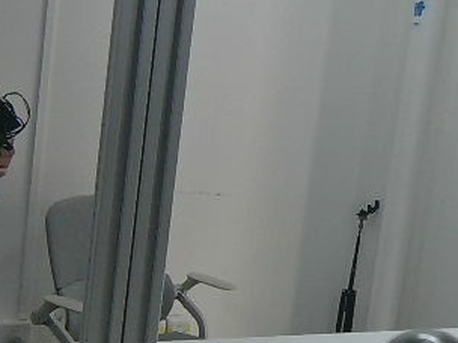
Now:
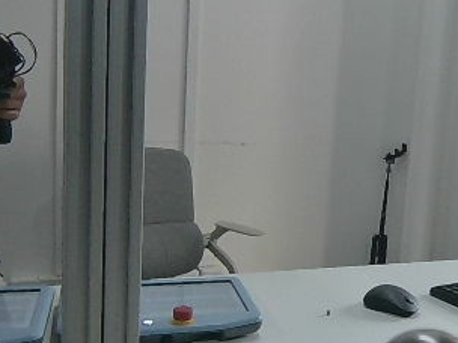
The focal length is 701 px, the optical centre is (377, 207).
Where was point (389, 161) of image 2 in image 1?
[361, 217]
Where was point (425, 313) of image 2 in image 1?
out of view
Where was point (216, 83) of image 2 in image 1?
[196, 134]
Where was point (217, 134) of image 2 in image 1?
[194, 184]
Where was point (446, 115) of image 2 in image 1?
[421, 176]
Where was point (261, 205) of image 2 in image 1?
[233, 256]
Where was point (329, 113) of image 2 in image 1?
[305, 168]
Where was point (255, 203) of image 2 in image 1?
[227, 254]
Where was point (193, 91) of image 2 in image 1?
hidden
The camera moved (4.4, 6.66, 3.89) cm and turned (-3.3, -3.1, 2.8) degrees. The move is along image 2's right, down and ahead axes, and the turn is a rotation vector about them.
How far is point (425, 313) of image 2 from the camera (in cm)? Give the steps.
In image 1: out of view, so can't triangulate
Depth by eye ~ 129.7 cm
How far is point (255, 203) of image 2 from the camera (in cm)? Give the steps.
In image 1: (227, 254)
Lens distortion: small
Without the rotation = (227, 254) rotated by (3.3, 3.1, -2.8) degrees = (268, 220)
Parallax in y = 220 - 203 = 17 px
Pixels from centre = 220 - 207 = 13 px
Depth = (focal length * move down - pixels from centre * move ahead) / parallax = (701 * 6.66 - 13 * 3.89) / 17 = (4668.66 - 50.57) / 17 = 4618.09 / 17 = 271.7 cm
